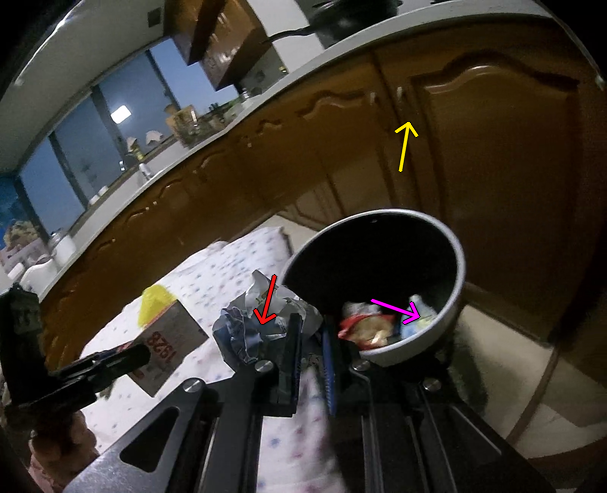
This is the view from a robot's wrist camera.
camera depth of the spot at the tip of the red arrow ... 0.126 metres.
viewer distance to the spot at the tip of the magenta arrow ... 0.301 metres.
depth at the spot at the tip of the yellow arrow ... 0.403 metres.
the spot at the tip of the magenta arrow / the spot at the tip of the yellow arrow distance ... 0.390 metres.
